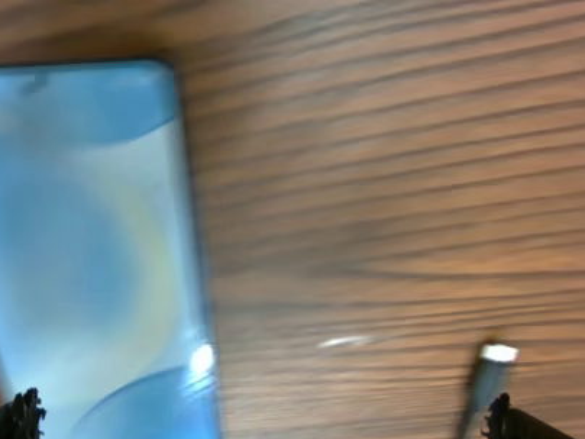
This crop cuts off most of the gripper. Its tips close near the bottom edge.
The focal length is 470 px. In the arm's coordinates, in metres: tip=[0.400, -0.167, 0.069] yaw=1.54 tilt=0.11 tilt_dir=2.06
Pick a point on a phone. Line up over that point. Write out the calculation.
Phone: at (45, 142)
Where the gripper would land: (244, 273)
Error right in the picture ≈ -0.056 m
Error up in the picture ≈ 0.046 m
Picture right, in the arm's axes = (cos(yaw), sin(yaw)) = (cos(1.54), sin(1.54)) = (0.031, 1.000)
Picture up, in the arm's axes = (-sin(yaw), cos(yaw)) = (-1.000, 0.031)
Move = error right * picture right + error up * picture up = -0.056 * (0.031, 1.000) + 0.046 * (-1.000, 0.031) = (-0.048, -0.055) m
Goal = tip + move = (0.400, -0.167) + (-0.048, -0.055) = (0.352, -0.222) m
Length of the move = sqrt((-0.048)^2 + (-0.055)^2) = 0.073 m
Lined up already (within 0.02 m)? 0.073 >= 0.02, so no
